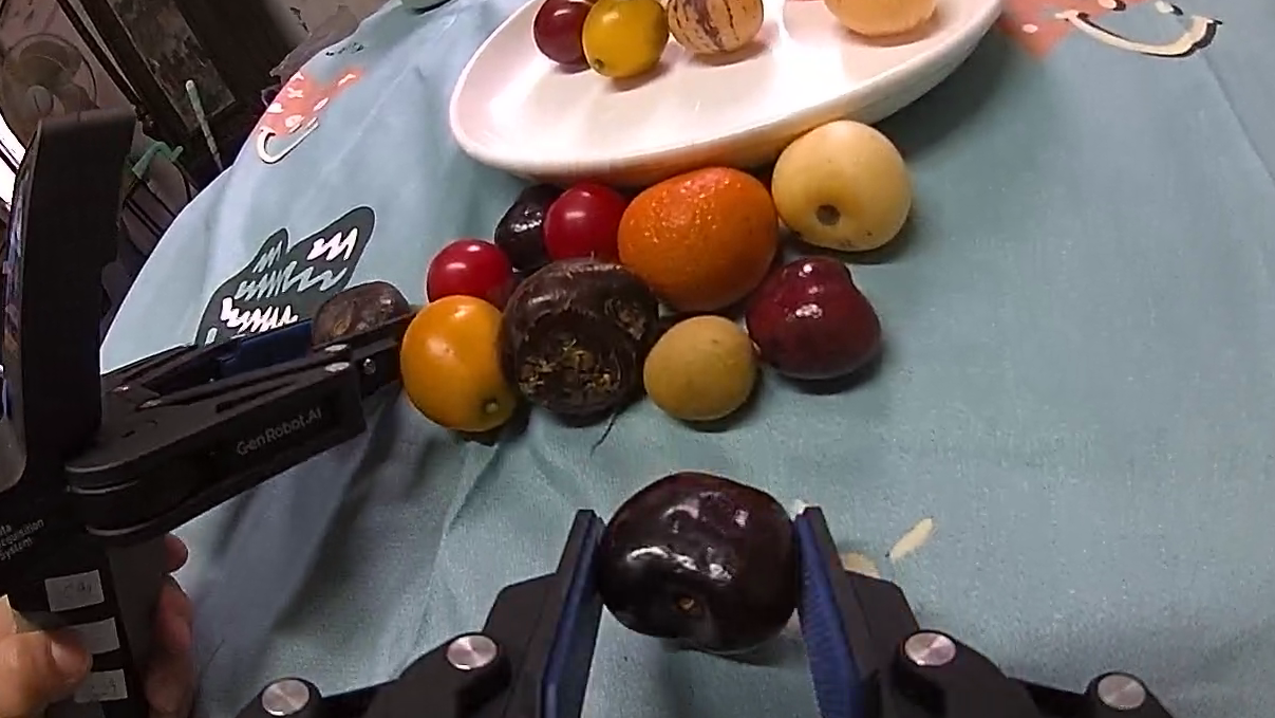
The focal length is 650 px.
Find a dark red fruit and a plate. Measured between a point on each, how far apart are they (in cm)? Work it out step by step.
Dark red fruit: pixel (697, 553), depth ≈ 10.4 cm
Plate: pixel (521, 114), depth ≈ 28.4 cm
Offset across the image ≈ 17.2 cm
Depth offset = 28.4 − 10.4 = 18.0 cm
Total distance = √(offset across the image² + depth offset²) = √(17.2² + 18.0²) = 24.9 cm
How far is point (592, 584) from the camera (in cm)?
10.5
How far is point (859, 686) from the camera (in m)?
0.073
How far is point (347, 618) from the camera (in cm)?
16.0
